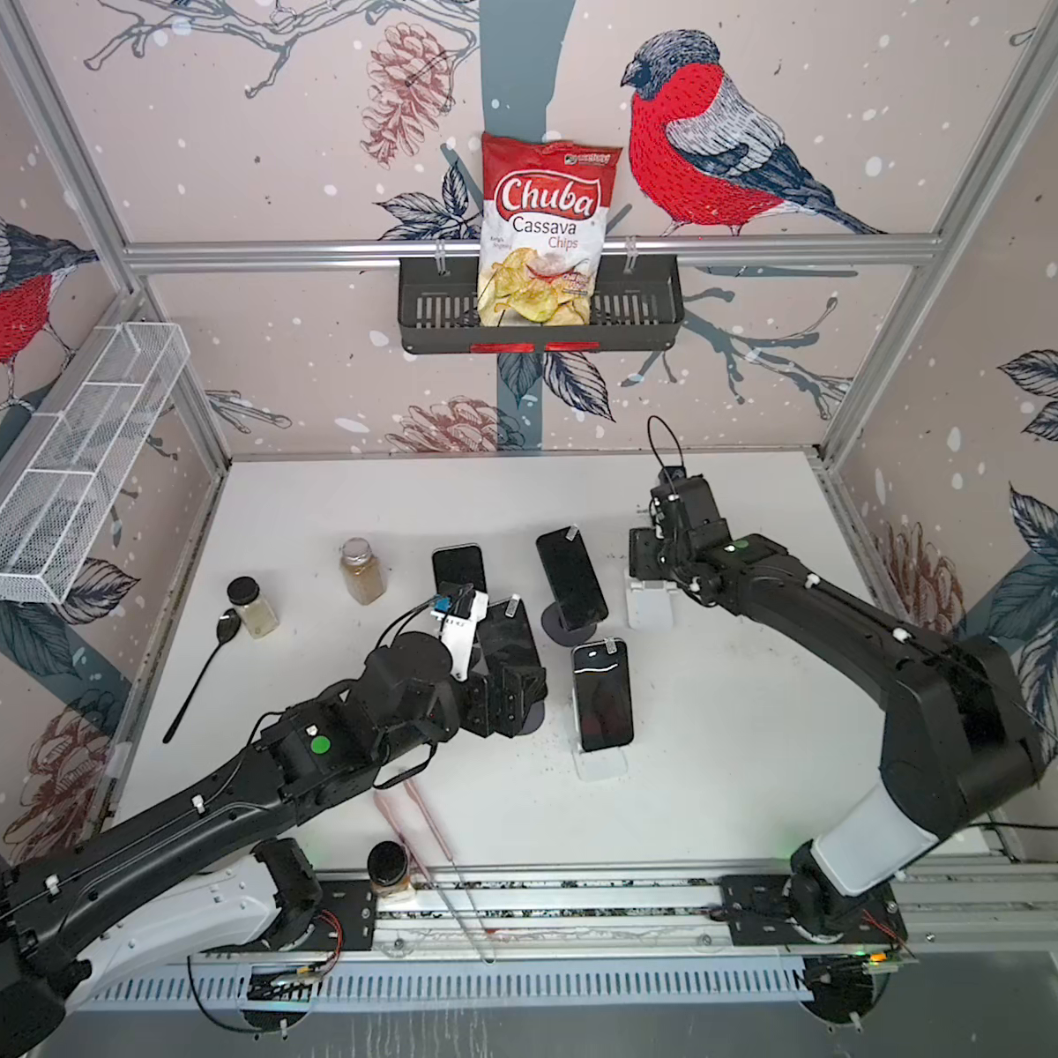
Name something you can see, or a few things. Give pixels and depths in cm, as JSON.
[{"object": "white wire shelf", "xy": [71, 490], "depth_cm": 76.9}, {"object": "black-lid jar on rail", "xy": [388, 860], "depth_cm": 70.1}, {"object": "brown spice glass jar", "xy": [366, 583], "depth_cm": 98.0}, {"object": "black wire basket", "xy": [637, 304], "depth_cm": 95.9}, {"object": "Chuba cassava chips bag", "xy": [544, 209], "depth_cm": 84.4}, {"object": "aluminium base rail", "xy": [653, 918], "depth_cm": 75.8}]
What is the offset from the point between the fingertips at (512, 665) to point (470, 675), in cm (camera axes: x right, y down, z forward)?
-4.5, -1.2, -9.2
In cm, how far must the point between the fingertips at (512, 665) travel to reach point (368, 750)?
22.6
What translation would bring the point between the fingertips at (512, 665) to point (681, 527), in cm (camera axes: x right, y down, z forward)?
18.9, -15.7, -1.3
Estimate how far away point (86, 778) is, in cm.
87.7
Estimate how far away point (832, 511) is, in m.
1.165
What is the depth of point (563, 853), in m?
0.789
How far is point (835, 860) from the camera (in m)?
0.628
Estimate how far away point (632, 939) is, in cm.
73.3
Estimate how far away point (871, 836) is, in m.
0.572
